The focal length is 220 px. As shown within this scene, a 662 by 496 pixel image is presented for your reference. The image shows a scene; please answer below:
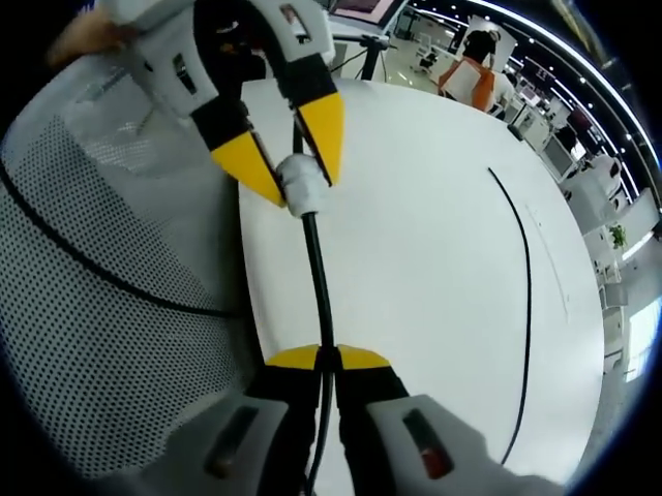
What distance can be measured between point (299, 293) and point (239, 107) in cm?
15.6

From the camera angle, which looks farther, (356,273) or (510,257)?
(510,257)

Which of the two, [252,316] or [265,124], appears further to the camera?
[265,124]

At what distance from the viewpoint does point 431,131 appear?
37.3 centimetres

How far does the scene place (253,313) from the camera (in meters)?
0.177

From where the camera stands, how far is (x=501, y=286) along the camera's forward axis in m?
0.237

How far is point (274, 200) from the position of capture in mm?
117

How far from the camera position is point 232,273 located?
0.197 meters

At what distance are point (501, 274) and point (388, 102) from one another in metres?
0.415

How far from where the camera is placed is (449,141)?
1.224ft

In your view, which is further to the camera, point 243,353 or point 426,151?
point 426,151

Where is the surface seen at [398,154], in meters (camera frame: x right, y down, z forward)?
(0.105, -0.150, 0.308)

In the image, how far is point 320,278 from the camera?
11.3cm

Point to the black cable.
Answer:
[314, 269]

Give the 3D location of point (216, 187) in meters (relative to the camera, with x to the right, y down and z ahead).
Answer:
(-0.135, -0.073, 0.224)

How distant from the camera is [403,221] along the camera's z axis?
24.9 cm

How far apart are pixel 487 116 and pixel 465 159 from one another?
0.568 m

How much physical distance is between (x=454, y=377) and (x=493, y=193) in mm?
341
